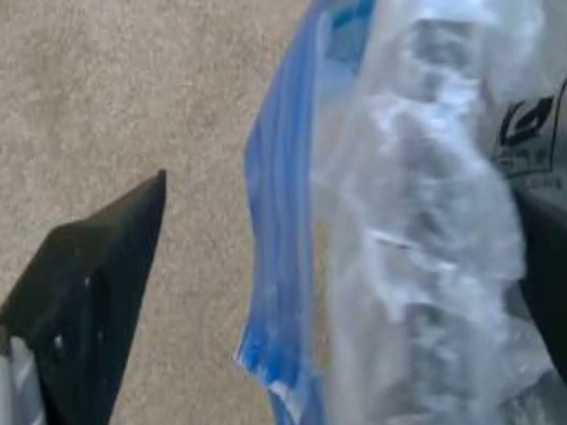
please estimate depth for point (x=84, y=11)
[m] 0.371
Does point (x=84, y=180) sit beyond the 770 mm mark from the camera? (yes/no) No.
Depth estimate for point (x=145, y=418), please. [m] 0.333
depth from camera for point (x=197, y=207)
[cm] 34.7
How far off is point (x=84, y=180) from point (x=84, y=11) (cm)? 9.2
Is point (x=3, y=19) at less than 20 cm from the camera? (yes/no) No.
